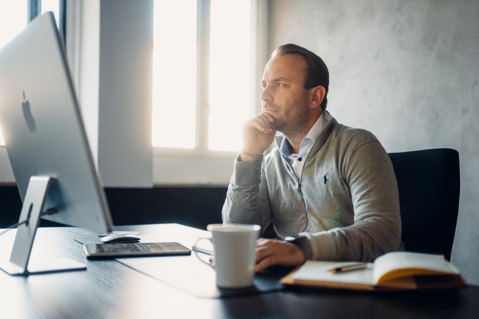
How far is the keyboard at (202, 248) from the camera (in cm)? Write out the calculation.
Opposite edges: (192, 246), (213, 252)
Real size across the view ≈ 5.9 cm
Size in the image = √((213 − 192)² + (252 − 246)²) = 22 px
Focal length ≈ 400 px
Depth = focal length × real size ÷ size in the image = 400 × 5.9 ÷ 22 = 107.3 cm
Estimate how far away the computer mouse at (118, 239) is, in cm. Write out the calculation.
Opposite edges: (100, 239), (139, 237)
Real size across the view ≈ 11.2 cm
Size in the image = √((139 − 100)² + (239 − 237)²) = 39 px
Depth = focal length × real size ÷ size in the image = 400 × 11.2 ÷ 39 = 114.9 cm
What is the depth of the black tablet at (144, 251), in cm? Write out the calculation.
Opposite edges: (84, 252), (189, 248)
Real size across the view ≈ 26.3 cm
Size in the image = √((189 − 84)² + (252 − 248)²) = 105 px
Depth = focal length × real size ÷ size in the image = 400 × 26.3 ÷ 105 = 100.2 cm
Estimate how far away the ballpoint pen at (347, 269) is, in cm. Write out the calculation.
Opposite edges: (327, 271), (368, 265)
Real size across the view ≈ 7.3 cm
Size in the image = √((368 − 327)² + (271 − 265)²) = 41 px
Depth = focal length × real size ÷ size in the image = 400 × 7.3 ÷ 41 = 71.2 cm
